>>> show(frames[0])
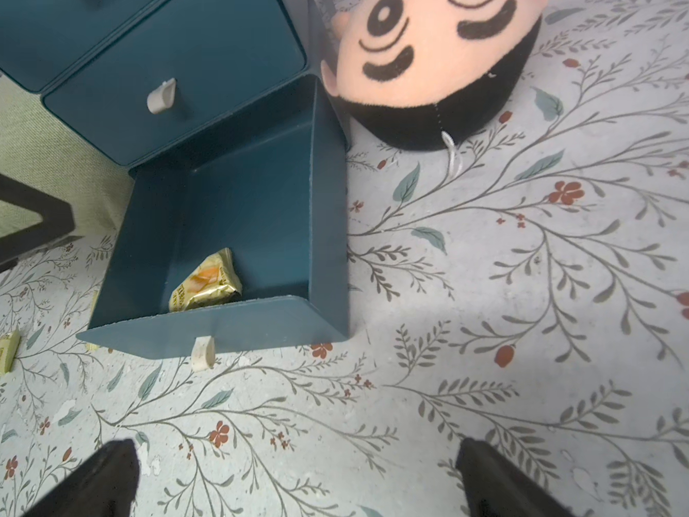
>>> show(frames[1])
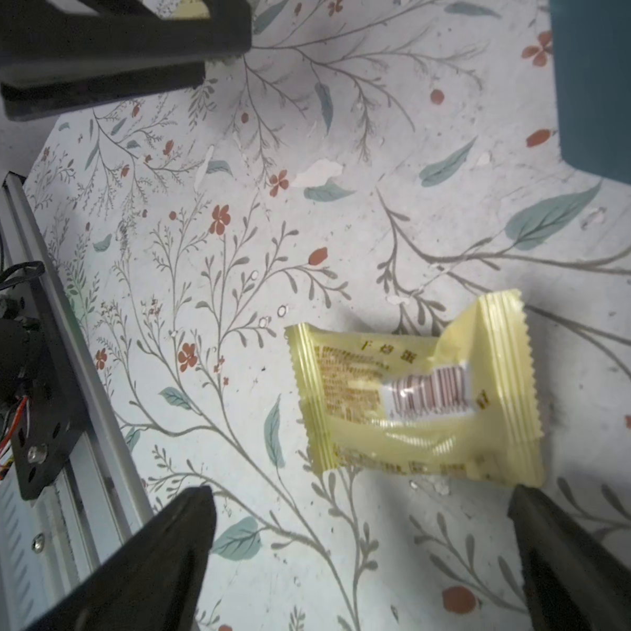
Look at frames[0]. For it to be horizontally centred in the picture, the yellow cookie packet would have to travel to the right.
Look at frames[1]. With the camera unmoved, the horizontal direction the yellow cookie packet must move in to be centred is left.
